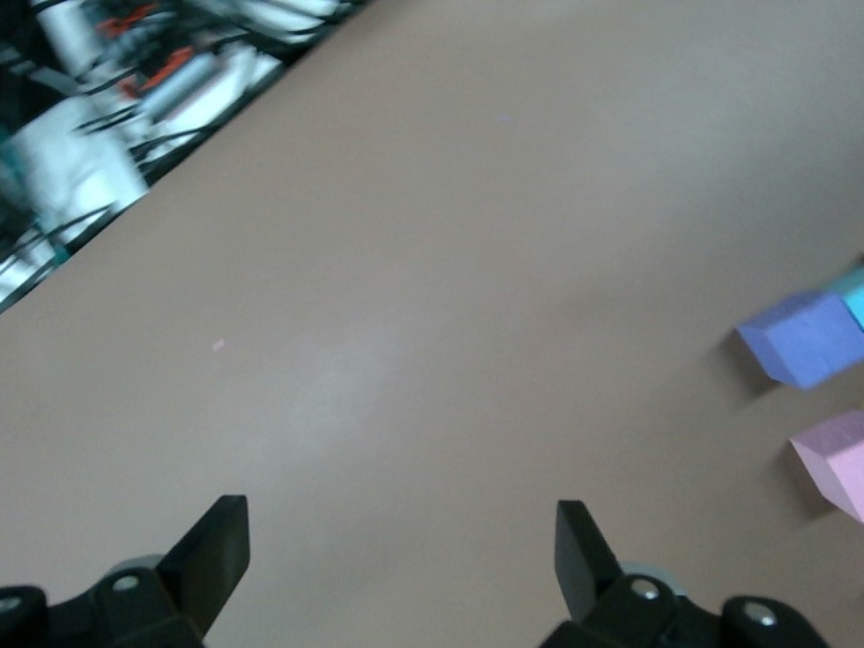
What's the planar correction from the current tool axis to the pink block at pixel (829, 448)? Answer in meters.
In the tool frame, pointing the fingers straight at the pink block at pixel (829, 448) calls for a shift of 0.346 m right and 0.064 m down.
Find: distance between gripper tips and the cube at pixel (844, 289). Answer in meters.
Approximately 0.437 m.
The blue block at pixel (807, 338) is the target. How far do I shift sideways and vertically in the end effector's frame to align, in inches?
In the gripper's frame, pointing the fingers straight at the blue block at pixel (807, 338) calls for a shift of 12.4 in right and 1.3 in up.
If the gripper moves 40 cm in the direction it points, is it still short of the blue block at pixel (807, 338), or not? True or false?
False
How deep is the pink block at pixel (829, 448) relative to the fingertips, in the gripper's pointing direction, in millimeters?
It's 275 mm.
